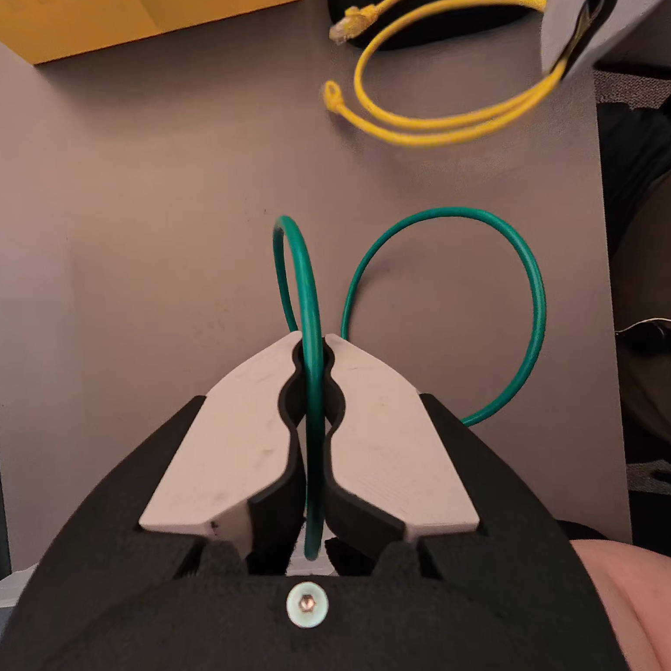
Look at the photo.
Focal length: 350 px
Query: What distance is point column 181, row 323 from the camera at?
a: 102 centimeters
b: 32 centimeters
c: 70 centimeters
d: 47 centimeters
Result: b
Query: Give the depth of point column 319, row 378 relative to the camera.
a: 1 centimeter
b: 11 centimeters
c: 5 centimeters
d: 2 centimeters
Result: b
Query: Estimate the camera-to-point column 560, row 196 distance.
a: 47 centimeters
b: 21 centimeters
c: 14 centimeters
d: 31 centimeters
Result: d
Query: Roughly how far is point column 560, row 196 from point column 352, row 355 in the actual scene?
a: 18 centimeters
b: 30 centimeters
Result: b
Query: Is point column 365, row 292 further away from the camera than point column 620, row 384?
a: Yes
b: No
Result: b
